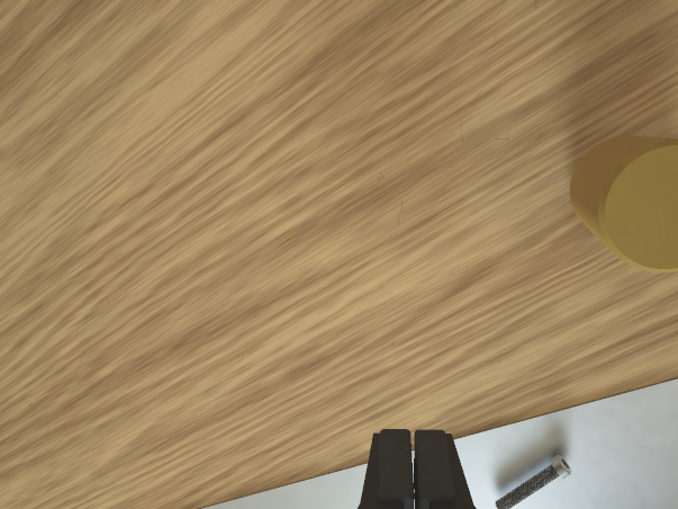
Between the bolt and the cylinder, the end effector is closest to the bolt.
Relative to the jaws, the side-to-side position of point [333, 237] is 0.022 m left.
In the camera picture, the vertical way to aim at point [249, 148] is up.
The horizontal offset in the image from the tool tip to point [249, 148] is 0.046 m left.
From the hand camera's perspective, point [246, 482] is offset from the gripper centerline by 0.039 m down.
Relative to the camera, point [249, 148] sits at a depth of 0.150 m.
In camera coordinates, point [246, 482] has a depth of 0.182 m.
